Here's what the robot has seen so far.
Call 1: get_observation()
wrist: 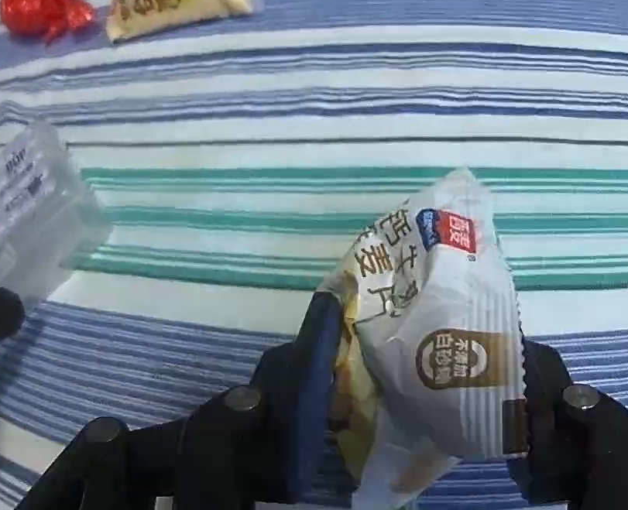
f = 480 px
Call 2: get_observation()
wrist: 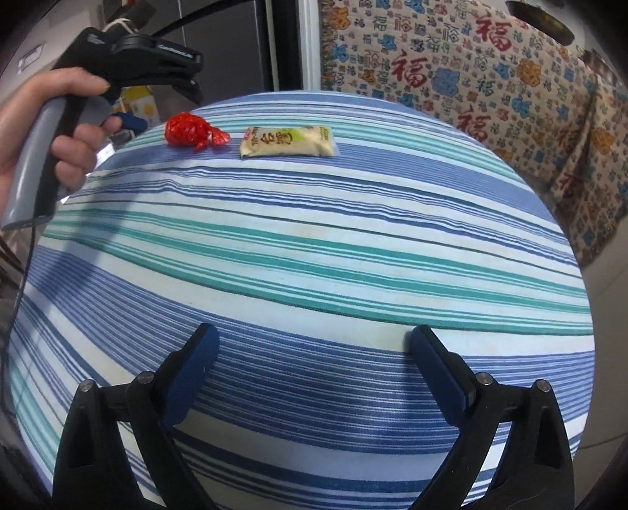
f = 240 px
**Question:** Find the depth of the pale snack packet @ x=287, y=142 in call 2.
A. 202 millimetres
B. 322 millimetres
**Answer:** A

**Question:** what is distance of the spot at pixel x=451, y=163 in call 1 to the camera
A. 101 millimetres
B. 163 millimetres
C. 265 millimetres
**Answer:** B

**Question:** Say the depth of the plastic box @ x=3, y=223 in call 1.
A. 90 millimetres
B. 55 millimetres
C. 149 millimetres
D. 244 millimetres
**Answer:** C

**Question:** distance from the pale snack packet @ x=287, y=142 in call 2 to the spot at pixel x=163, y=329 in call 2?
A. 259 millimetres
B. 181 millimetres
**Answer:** B

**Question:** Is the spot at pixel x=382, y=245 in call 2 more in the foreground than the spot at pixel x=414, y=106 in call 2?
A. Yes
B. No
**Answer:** A

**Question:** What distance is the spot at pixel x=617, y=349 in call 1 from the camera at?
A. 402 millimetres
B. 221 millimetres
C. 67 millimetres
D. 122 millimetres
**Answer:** D

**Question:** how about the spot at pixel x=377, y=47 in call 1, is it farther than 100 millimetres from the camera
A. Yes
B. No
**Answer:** A

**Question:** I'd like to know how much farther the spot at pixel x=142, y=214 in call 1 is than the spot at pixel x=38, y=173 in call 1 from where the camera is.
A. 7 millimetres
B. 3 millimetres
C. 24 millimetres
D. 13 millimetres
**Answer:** C

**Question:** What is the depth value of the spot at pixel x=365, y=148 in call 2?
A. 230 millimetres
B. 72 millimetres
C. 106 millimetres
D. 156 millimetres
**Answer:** A

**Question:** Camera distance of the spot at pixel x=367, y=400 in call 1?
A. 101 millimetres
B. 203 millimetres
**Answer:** A

